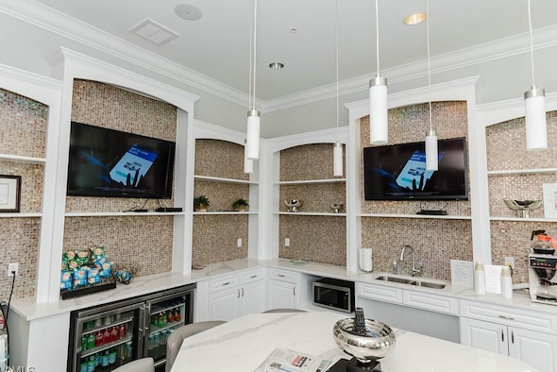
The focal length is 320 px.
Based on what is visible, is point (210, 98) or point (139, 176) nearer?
point (139, 176)

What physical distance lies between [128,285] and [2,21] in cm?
238

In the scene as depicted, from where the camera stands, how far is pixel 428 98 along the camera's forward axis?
3246 mm

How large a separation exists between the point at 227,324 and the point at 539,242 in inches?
102

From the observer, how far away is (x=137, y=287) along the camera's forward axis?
9.36 ft

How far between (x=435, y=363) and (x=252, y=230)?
126 inches

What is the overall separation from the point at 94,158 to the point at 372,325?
8.44 feet

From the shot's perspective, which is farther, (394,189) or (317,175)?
(317,175)

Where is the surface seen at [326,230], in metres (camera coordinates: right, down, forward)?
(0.62, 0.58, 4.19)

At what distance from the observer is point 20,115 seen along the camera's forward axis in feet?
8.08

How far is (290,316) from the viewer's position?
7.51 ft

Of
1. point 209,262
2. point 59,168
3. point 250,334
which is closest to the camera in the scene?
point 250,334

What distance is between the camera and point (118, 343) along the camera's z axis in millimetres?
2656

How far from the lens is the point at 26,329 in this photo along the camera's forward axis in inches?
84.0

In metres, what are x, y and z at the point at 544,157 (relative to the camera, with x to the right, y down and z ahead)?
(2.35, -0.26, 2.87)

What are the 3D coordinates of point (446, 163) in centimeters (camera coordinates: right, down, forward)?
(167, -22, 322)

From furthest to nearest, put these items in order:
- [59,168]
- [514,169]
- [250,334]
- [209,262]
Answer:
[209,262] > [514,169] > [59,168] > [250,334]

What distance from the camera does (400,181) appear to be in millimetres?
3486

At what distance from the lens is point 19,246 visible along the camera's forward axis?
2455 mm

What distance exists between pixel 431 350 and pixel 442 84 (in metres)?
2.49

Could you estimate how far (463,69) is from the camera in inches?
132

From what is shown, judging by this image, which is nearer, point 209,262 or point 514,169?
point 514,169

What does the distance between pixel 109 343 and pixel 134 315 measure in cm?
26
